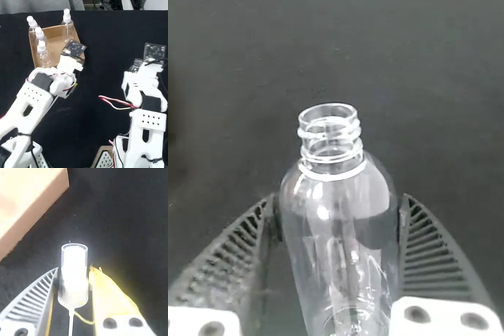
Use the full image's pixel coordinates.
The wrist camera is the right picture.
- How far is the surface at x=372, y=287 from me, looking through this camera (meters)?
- 0.121 m
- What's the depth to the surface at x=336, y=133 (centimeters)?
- 10.9 cm
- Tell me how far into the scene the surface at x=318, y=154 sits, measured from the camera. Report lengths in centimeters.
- 11.0 cm
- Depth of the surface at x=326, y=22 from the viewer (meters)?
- 0.289 m
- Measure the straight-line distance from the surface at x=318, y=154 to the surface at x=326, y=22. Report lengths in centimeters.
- 21.7 cm
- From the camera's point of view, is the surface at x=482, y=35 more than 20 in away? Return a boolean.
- false
